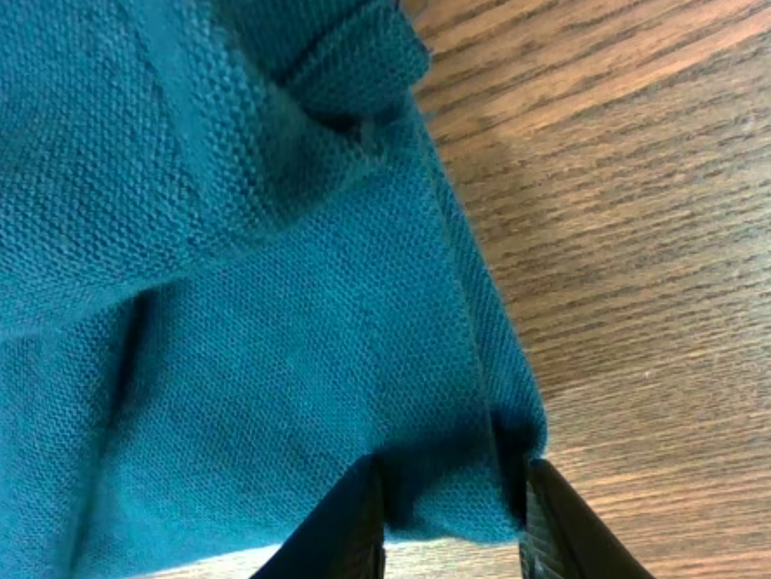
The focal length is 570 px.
Question: In the left-right direction, how far is the blue cloth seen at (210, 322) from the fingers? Answer in cm. Round it.
Answer: left 4

Question: Teleop check: in the wrist view, should I jog up or down to line up with the blue cloth, and how far? Answer in cm. Round it.
Answer: up 2

